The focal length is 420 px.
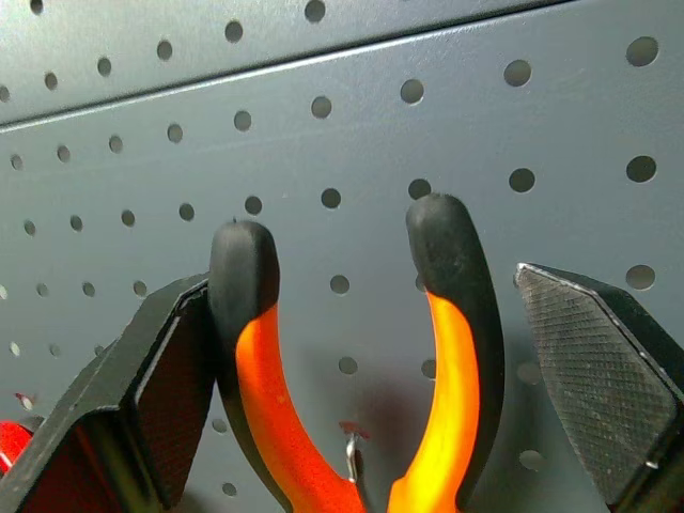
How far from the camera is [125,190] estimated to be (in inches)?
6.19

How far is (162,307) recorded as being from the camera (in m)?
0.074

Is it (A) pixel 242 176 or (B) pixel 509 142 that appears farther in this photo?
(A) pixel 242 176

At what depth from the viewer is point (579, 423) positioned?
77mm

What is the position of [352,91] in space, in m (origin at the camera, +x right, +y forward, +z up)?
(0.005, 0.126, 0.050)

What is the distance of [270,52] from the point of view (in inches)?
5.19

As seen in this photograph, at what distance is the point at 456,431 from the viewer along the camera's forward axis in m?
0.085

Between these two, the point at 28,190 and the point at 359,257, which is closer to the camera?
the point at 359,257

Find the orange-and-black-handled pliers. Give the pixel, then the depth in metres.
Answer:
(454, 369), 0.081 metres

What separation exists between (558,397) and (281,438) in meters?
0.055

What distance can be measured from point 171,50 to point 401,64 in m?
0.079

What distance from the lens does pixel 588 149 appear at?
11.1 centimetres

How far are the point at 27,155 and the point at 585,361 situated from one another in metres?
0.206

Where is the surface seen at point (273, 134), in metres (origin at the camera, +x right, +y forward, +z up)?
(-0.020, 0.135, 0.040)

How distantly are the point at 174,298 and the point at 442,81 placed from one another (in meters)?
0.093

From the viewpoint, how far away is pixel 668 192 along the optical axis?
0.107 meters

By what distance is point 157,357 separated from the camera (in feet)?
0.212

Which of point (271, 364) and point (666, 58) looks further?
point (666, 58)
